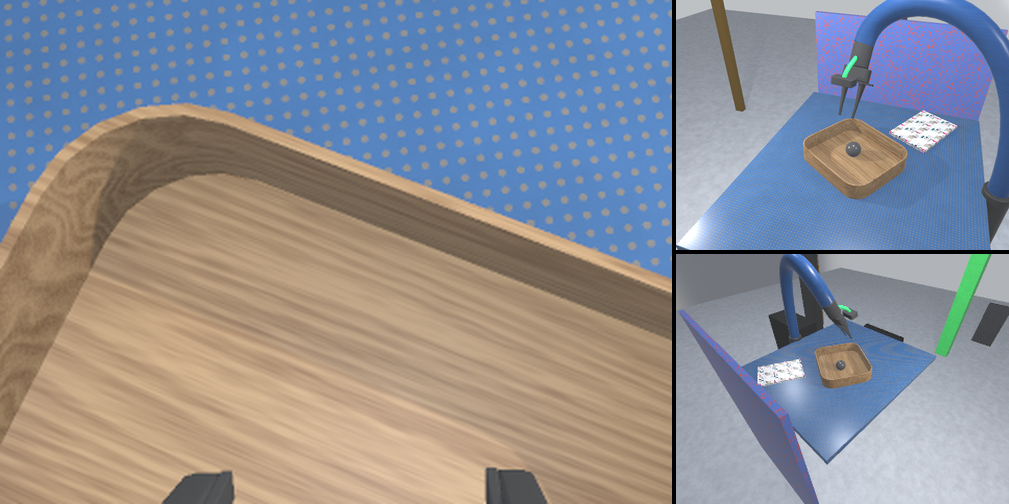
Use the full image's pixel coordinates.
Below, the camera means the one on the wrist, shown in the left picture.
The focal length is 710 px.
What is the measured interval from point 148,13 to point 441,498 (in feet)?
0.88

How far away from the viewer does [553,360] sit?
0.29m

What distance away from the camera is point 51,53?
1.200ft

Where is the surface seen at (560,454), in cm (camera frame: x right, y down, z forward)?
(9.3, 8.4, 28.3)

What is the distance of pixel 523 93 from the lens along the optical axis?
1.097 ft

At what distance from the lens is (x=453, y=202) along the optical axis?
0.26 metres

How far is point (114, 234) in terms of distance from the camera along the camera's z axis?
0.33 meters

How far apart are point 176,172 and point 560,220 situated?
173 millimetres

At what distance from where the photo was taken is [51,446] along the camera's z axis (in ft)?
1.01

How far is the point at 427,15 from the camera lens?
351 mm

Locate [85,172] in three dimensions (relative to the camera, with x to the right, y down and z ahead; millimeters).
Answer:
(-97, -31, 294)

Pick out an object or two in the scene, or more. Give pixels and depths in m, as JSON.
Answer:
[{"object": "bin", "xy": [345, 418], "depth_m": 0.298}]

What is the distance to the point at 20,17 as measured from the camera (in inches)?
14.69
